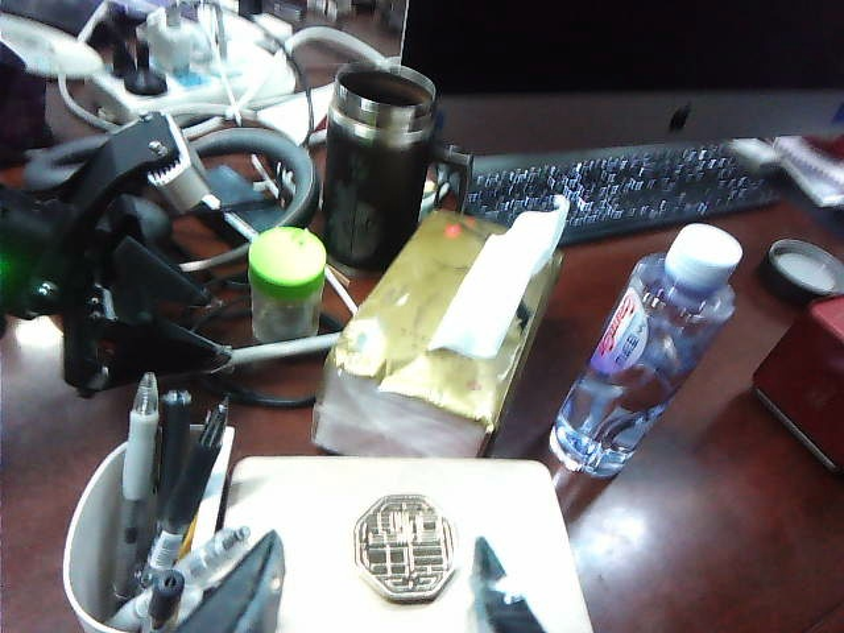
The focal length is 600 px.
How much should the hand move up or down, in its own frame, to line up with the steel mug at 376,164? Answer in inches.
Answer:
In the tool frame, the vertical correction needed to align with the steel mug at 376,164 is 2.2 inches down.
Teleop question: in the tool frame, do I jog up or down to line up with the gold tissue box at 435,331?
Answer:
Shift down.
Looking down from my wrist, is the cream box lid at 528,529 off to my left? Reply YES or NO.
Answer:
NO
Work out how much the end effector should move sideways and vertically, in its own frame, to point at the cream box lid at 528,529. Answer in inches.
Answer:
The gripper should go 2.0 inches right and 5.7 inches down.
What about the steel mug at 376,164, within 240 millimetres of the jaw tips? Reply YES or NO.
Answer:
NO
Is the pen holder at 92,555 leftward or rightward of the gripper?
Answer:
My answer: left.
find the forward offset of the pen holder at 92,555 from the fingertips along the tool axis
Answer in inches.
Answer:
Around 3.5 inches forward.
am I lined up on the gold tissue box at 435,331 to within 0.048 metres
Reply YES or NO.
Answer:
NO
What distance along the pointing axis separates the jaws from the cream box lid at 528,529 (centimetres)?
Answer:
The cream box lid at 528,529: 12.2 centimetres.
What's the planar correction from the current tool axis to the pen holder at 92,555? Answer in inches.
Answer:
To center the pen holder at 92,555 on the tool axis, the gripper moves 5.0 inches left and 5.0 inches down.
